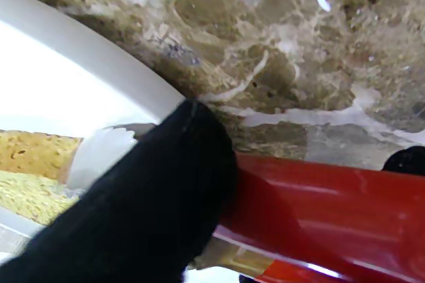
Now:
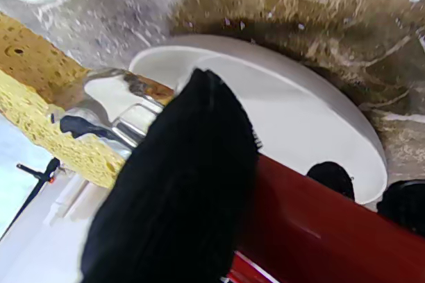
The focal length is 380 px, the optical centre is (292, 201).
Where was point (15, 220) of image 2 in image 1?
out of view
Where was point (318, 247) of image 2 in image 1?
moved
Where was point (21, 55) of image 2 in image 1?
moved
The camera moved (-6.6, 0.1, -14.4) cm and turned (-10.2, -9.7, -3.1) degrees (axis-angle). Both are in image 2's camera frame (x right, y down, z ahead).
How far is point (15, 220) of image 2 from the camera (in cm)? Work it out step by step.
Match in image 1: out of view, so can't triangulate
Depth by eye ≈ 111.2 cm
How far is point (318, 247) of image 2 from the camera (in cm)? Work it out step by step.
Match in image 1: it moved, so can't triangulate
Depth by eye ≈ 8.8 cm
